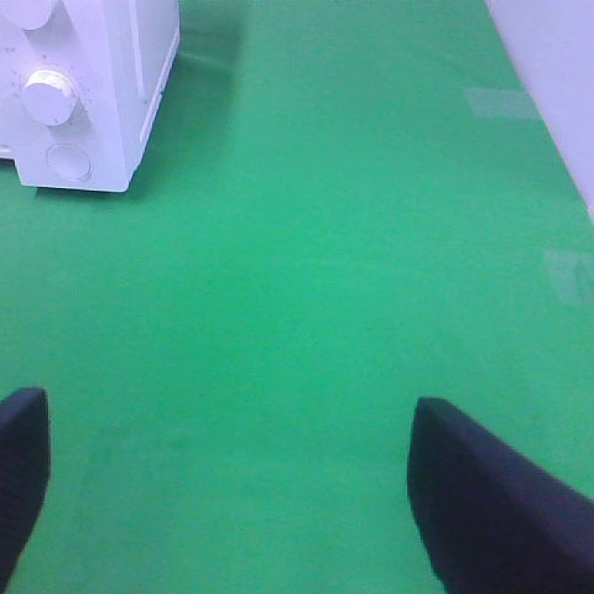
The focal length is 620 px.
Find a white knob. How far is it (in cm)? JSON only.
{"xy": [51, 102], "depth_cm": 44.6}
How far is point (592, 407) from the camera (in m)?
0.415
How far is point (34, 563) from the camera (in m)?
0.344
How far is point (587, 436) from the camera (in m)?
0.401
